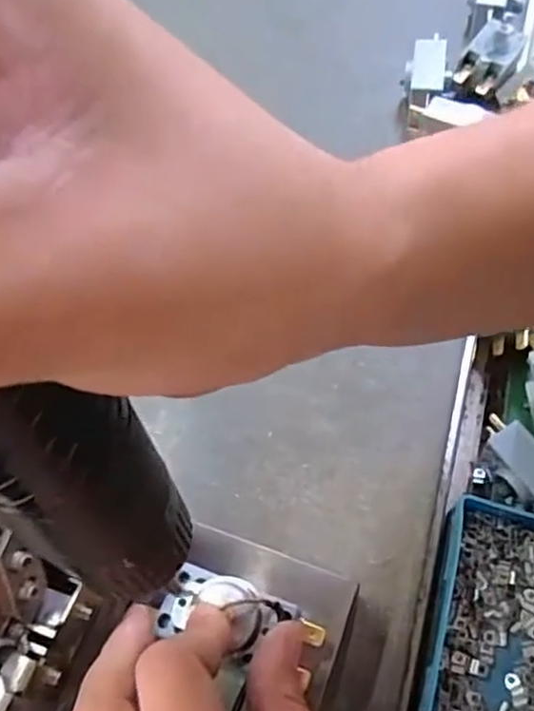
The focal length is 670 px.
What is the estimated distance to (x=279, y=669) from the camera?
21.1cm

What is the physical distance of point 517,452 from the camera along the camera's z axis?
1.011 ft

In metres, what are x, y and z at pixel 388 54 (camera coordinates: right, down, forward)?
(0.081, -0.195, 0.438)

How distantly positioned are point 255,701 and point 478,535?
0.14m

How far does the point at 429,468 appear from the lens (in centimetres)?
29.8

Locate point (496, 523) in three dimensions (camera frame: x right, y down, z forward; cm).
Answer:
(10.5, 7.8, 29.8)

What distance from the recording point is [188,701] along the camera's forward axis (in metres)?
0.17

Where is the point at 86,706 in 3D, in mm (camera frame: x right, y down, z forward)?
(-52, 104, 197)

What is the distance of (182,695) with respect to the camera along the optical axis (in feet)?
0.57

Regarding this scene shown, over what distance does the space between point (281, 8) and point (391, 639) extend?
41.2cm

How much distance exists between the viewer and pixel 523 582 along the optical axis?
0.29 meters

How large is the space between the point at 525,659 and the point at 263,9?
432mm

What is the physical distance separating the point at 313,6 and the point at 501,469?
1.126 ft

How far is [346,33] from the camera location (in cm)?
45.1

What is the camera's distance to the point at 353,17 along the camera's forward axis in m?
0.46

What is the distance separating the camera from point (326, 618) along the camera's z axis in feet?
0.82
